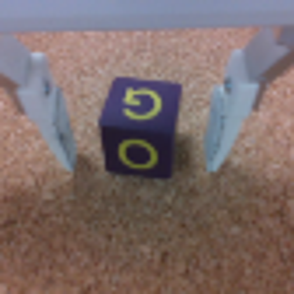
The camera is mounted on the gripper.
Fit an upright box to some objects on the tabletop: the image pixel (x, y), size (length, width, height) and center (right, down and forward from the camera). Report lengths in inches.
purple cube: [138, 120]; [1.4, 1.3, 1.4]; [-0.1, -0.3, 7.3] in

